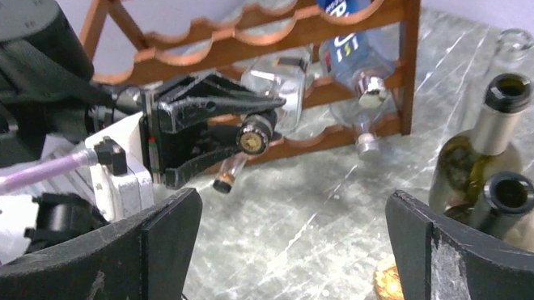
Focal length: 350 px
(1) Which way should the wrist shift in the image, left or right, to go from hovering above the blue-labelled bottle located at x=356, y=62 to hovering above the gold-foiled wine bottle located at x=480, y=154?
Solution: right
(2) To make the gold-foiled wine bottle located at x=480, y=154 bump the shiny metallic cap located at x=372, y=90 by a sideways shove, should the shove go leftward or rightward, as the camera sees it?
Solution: leftward
